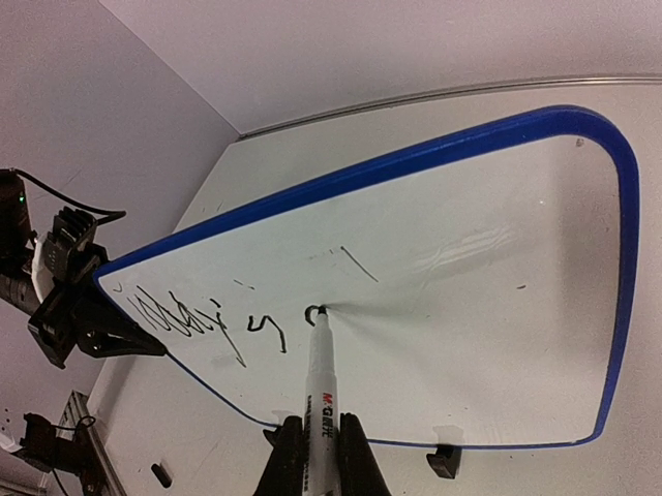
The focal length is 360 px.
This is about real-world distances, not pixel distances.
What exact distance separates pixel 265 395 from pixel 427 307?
0.569ft

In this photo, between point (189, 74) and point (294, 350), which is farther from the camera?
point (189, 74)

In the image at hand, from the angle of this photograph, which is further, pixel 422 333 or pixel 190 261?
pixel 190 261

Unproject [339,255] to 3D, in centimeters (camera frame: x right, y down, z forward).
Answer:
(0.6, 0.2, 12.0)

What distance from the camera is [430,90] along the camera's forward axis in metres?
0.499

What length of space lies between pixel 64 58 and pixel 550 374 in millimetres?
897

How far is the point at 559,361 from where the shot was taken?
120mm

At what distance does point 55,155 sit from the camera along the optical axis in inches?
22.53

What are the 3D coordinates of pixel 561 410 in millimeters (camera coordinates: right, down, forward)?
(126, 85, 145)

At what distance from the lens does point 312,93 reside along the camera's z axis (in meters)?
0.630

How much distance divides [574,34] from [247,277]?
0.457 m

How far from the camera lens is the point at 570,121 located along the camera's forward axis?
0.214ft

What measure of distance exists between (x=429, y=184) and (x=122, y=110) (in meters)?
0.797

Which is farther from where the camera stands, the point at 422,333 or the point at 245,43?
the point at 245,43

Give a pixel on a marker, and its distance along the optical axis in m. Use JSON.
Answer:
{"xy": [320, 384], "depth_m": 0.103}

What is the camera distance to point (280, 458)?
6.9cm

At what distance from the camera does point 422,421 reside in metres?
0.196

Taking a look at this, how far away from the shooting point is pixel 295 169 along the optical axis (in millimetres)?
577
